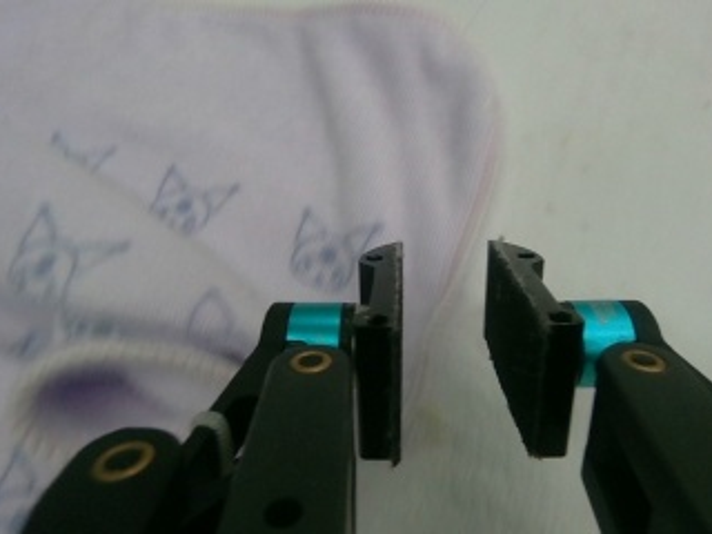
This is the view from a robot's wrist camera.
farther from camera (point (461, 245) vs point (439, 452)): Point (461, 245)
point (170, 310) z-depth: 15 cm
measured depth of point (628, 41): 18 cm
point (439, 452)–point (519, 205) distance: 8 cm
